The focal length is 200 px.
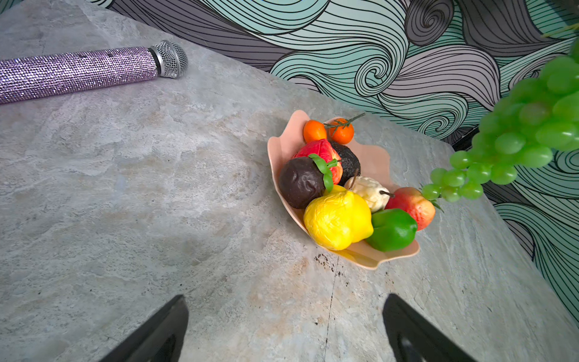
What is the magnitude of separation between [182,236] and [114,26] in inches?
15.65

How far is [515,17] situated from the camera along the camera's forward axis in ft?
1.565

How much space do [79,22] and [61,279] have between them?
15.62 inches

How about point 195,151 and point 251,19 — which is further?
point 251,19

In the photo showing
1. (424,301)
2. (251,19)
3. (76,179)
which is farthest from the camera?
(251,19)

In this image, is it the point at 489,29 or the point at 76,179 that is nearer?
the point at 76,179

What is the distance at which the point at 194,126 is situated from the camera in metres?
0.318

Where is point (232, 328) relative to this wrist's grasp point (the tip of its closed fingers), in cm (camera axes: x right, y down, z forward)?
(-5.2, 8.1, 10.8)

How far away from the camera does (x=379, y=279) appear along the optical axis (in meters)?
0.304

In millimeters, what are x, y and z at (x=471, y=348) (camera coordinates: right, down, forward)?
(281, 228, 305)

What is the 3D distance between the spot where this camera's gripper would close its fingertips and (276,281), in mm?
159

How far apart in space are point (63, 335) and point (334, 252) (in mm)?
242

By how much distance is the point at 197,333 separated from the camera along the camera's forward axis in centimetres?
18.9

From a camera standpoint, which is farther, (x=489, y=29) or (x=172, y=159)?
(x=489, y=29)

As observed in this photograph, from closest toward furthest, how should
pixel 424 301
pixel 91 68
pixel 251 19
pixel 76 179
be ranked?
pixel 76 179 → pixel 91 68 → pixel 424 301 → pixel 251 19

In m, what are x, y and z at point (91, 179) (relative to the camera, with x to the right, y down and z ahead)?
(-0.212, -0.007, 0.222)

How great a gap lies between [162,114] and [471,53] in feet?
2.449

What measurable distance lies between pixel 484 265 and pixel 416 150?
0.312m

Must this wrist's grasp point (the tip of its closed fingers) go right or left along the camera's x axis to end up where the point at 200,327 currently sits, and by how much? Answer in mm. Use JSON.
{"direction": "left", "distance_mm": 80}

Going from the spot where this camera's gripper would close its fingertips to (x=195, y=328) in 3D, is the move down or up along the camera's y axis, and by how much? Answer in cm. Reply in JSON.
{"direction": "down", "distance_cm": 7.4}

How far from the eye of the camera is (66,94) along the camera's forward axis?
0.262m

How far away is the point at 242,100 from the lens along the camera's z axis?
400 mm

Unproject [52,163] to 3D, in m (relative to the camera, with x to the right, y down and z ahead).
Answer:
(-0.248, -0.022, 0.215)

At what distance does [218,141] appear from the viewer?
32.1 centimetres

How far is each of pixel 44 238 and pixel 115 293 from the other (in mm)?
80

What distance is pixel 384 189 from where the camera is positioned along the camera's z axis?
10.68 inches

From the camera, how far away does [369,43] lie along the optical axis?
19.63 inches
